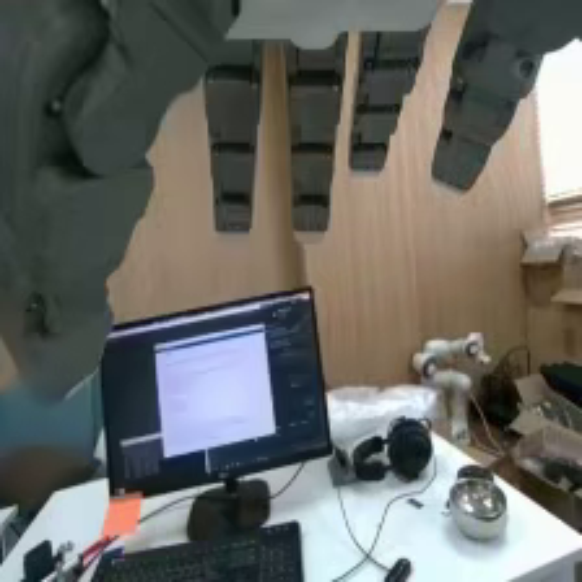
Operator: Checking: how far is point <354, 263> from my camera right now? Roughly is fine. Tell me briefly.
Robot: Depth: 2.6 meters.
Operator: Which one's further back, point <567, 354> or point <526, 440>? Tell me briefly.
Robot: It would be point <567, 354>.
Operator: What is the distance between the camera and point <518, 474>? Roughly is fine. Tell me briefly.
Robot: About 1.8 meters from the camera.
Operator: What is the distance between the camera and point <276, 141>? Roughly is fine. Tell me briefly.
Robot: About 2.6 meters from the camera.
